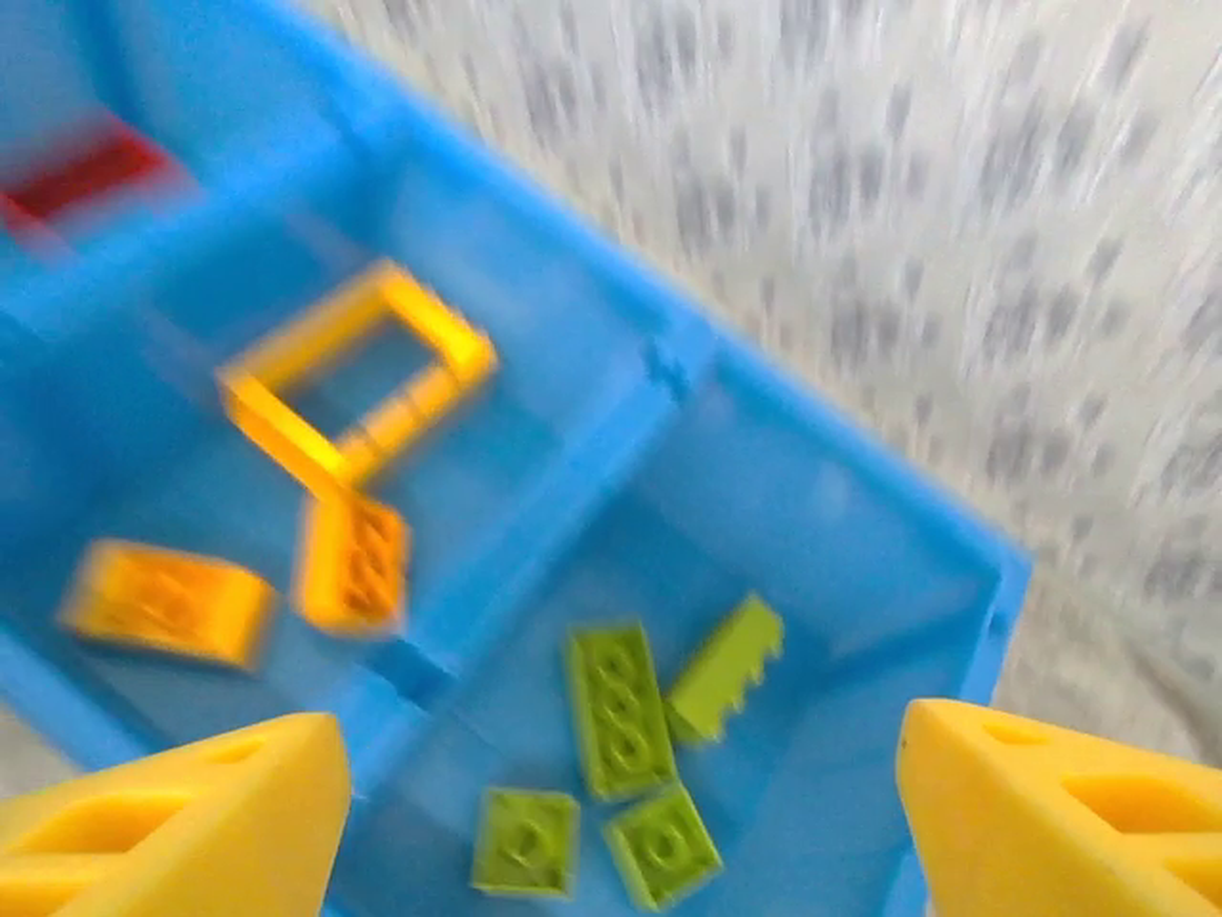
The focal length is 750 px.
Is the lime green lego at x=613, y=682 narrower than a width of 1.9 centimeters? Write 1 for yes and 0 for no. 0
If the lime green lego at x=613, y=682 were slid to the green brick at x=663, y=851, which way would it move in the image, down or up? Down
